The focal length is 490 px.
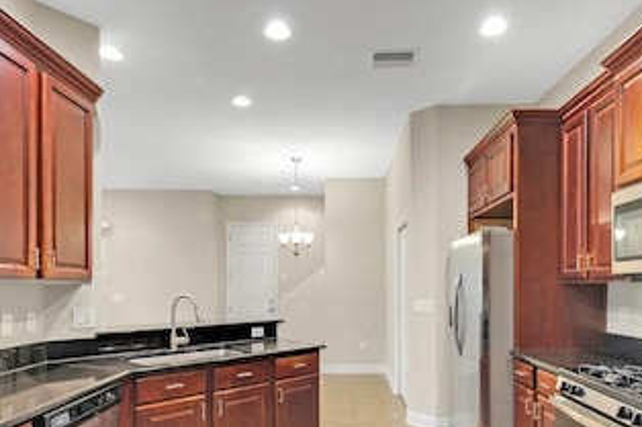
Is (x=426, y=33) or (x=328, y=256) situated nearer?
(x=426, y=33)

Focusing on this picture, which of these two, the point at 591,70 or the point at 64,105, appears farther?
the point at 591,70

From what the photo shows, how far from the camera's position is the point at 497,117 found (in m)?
4.73

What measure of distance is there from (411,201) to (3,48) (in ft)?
11.0

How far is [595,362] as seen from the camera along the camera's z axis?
2649 mm

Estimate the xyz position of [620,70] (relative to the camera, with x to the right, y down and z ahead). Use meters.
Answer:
(1.55, -0.70, 2.61)

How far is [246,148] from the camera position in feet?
20.3

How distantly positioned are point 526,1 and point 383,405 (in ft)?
13.6

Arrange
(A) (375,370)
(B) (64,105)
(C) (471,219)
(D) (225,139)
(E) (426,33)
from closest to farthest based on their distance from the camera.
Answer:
(B) (64,105) → (E) (426,33) → (C) (471,219) → (D) (225,139) → (A) (375,370)

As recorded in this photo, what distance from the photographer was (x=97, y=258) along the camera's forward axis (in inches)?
119

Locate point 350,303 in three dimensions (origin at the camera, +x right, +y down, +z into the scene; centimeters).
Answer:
(49, 147, 747)

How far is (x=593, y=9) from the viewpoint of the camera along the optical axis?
315 centimetres

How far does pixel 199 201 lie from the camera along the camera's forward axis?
853 centimetres

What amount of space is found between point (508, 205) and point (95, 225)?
10.0ft

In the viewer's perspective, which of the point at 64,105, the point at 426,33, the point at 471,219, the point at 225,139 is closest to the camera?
the point at 64,105

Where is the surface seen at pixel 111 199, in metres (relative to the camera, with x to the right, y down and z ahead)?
(-3.48, -0.13, 8.53)

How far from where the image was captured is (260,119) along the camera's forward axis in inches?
205

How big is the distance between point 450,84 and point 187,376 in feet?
10.3

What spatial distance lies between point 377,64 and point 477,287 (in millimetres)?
1832

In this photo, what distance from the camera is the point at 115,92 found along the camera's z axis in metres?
4.55

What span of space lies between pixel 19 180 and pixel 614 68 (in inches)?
118

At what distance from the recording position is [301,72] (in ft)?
13.4

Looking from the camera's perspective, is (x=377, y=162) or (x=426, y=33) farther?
(x=377, y=162)
